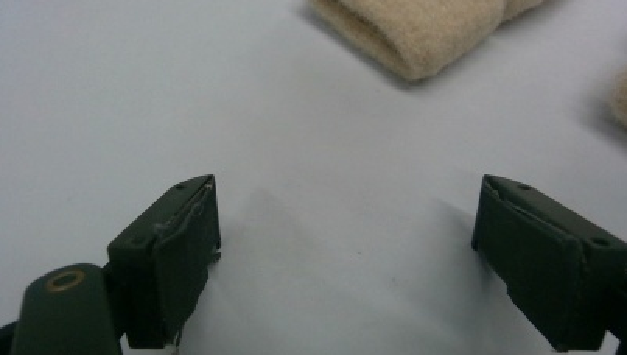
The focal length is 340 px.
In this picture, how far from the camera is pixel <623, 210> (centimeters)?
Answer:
11.4
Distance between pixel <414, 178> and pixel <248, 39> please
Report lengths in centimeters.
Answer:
9.8
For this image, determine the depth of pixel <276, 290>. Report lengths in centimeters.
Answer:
10.4
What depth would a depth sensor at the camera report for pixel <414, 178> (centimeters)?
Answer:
12.1
